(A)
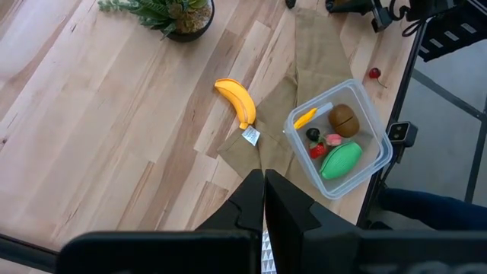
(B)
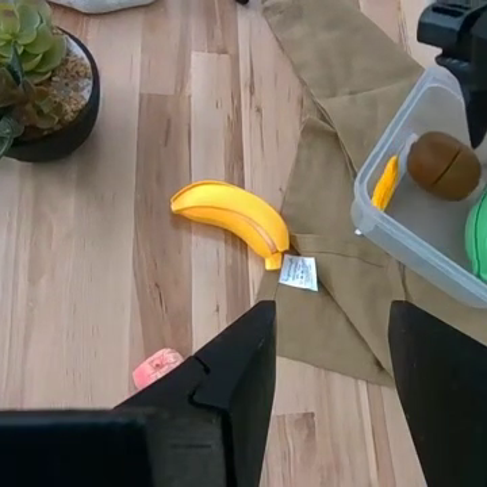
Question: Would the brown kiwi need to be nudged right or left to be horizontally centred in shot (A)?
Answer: left

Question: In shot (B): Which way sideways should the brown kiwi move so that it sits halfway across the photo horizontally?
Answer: left

